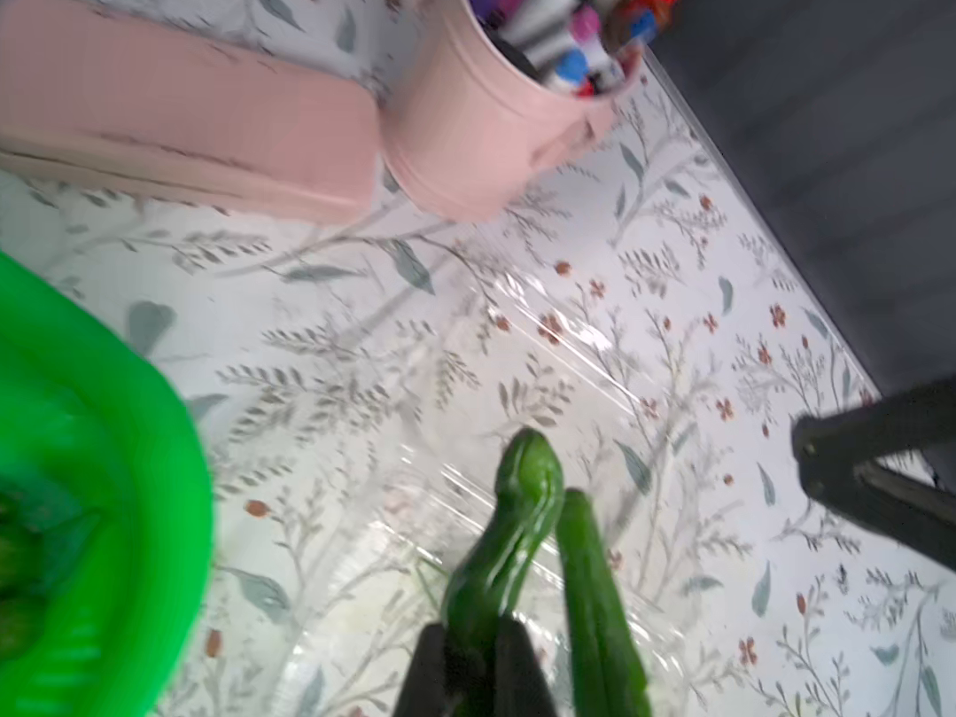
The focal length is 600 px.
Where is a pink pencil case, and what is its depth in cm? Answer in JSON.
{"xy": [112, 102], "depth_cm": 25.1}
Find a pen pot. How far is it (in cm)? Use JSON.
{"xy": [478, 128], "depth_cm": 27.0}
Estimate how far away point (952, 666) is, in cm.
41.4
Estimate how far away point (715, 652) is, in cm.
33.7
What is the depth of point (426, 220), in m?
0.335
